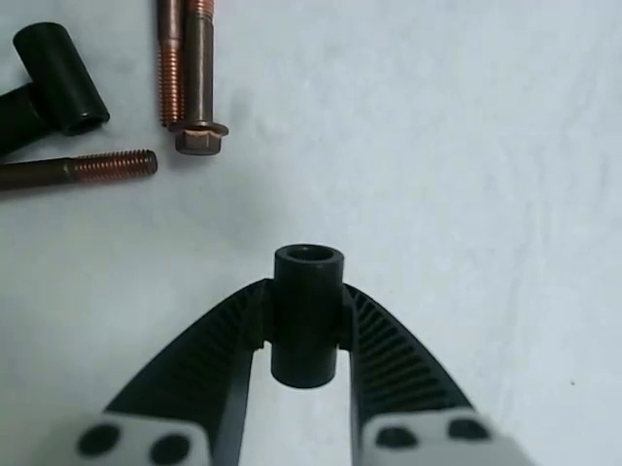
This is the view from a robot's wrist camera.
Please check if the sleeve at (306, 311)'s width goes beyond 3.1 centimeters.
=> No
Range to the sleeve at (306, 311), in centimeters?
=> Approximately 12.3 centimeters
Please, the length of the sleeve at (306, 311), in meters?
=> Approximately 0.042 meters
